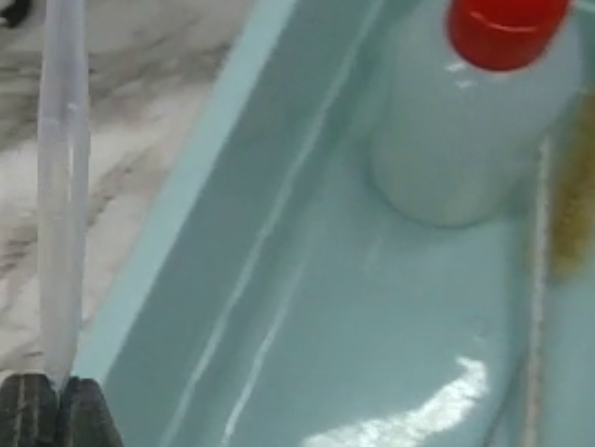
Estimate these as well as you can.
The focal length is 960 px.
10 centimetres — is the spot at pixel 551,105 closer than that to the camera? (Y/N)
Answer:
N
Which is at less depth: the spot at pixel 304,304 or the spot at pixel 38,445?
Answer:
The spot at pixel 38,445
What's the straight distance from the spot at pixel 377,171 over to the spot at pixel 414,381?
Answer:
8.6 centimetres
Tell me the distance between the spot at pixel 441,173 and the spot at pixel 554,308.
Answer:
8.1 centimetres
distance from camera to the spot at pixel 441,173?
Answer:
37.1 centimetres
